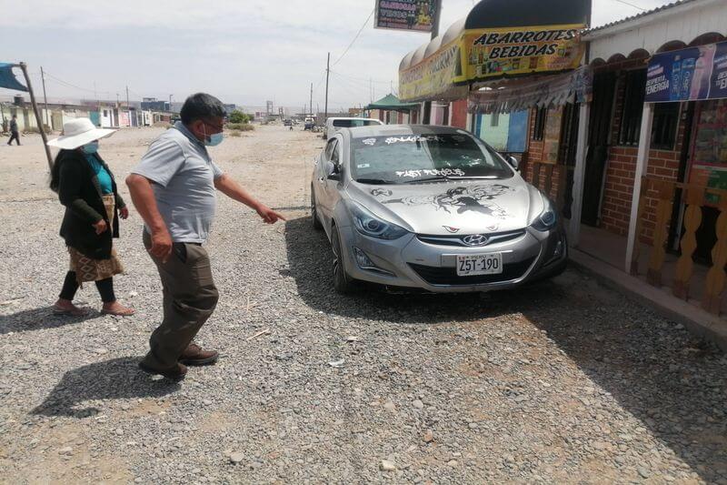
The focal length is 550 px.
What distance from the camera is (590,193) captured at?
7.68 metres

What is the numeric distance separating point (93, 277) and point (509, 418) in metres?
3.32

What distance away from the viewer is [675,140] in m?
6.02

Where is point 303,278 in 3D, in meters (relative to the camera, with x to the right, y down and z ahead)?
(-0.60, 0.37, 5.54)

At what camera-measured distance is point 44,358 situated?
379 cm

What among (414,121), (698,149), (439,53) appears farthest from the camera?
(414,121)

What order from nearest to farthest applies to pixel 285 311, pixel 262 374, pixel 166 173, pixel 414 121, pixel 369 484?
pixel 369 484 → pixel 166 173 → pixel 262 374 → pixel 285 311 → pixel 414 121

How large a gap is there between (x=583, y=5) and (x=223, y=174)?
4.46m

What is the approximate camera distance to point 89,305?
4832 millimetres

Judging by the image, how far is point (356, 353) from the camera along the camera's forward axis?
379 cm

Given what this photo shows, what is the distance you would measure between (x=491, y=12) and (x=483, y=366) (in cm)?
419

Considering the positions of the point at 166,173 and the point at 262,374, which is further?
the point at 262,374

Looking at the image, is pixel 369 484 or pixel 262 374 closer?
pixel 369 484

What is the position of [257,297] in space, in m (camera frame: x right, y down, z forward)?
(-0.97, 0.50, 5.01)

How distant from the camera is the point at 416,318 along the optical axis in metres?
4.38

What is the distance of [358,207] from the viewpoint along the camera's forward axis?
473cm

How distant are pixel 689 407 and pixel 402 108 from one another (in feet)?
93.1

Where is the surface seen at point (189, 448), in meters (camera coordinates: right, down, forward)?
(-0.87, 1.03, 2.74)

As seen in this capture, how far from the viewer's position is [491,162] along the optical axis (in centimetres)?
568

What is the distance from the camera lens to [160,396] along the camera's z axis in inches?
129

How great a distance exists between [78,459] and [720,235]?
4.26 metres

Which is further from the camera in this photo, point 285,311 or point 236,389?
point 285,311

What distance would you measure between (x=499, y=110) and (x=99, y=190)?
6.31m
